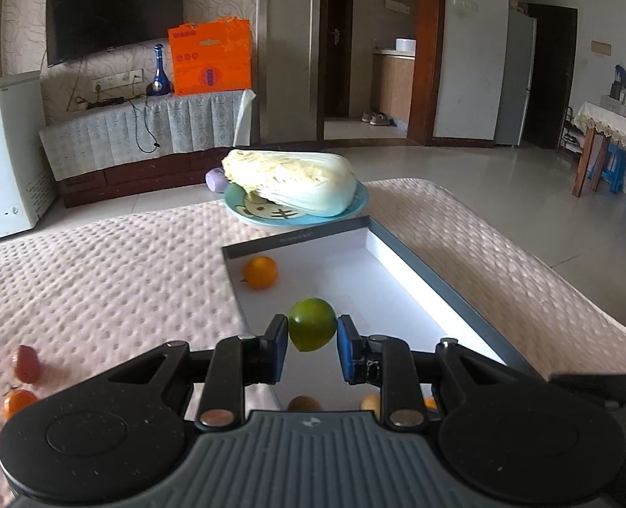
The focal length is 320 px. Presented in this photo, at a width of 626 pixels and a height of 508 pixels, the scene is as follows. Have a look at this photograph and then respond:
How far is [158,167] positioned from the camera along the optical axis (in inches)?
60.55

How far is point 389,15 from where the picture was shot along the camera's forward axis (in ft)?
9.05

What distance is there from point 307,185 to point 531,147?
3.88 m

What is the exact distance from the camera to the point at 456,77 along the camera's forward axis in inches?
86.17

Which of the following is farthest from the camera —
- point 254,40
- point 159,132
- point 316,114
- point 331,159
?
point 316,114

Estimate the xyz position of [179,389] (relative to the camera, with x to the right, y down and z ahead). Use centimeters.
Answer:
(-3.7, 3.8, 7.9)

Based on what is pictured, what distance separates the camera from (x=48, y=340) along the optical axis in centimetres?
24.1

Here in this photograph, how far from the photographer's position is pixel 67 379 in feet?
0.69

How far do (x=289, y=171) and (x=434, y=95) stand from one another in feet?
7.87

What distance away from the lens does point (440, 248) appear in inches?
15.43

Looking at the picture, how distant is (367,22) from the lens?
9.102 feet

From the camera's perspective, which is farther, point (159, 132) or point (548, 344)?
point (159, 132)

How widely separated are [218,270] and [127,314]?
4.49 inches

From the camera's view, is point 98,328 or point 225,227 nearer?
point 98,328

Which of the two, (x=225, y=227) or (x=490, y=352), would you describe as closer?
(x=490, y=352)

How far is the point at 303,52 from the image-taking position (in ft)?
5.80

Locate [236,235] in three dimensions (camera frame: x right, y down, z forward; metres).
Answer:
(-0.099, -0.024, 0.408)

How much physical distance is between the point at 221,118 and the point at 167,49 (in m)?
0.65

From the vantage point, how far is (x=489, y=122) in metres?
2.54

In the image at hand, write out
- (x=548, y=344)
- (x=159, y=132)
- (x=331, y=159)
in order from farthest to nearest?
1. (x=159, y=132)
2. (x=331, y=159)
3. (x=548, y=344)

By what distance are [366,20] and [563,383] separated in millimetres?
3712

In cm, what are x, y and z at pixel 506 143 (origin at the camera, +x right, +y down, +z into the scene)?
(204.9, -116.3, 279.9)

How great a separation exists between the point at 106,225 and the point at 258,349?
44.7cm
